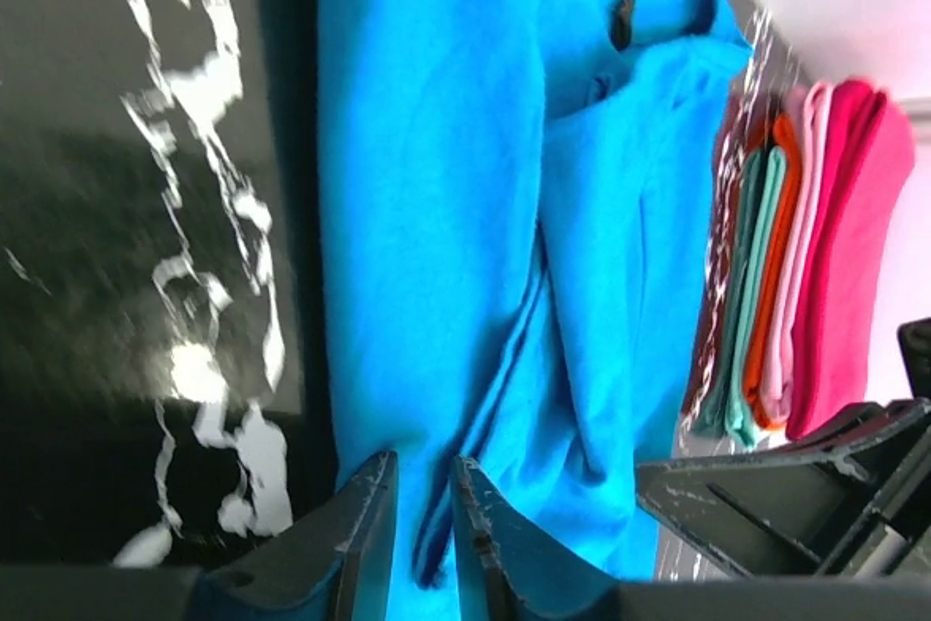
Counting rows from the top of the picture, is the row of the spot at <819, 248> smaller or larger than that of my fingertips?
smaller
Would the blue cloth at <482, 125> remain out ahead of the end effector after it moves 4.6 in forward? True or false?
false
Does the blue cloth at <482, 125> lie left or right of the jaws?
right
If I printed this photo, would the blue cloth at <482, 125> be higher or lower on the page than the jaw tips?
higher
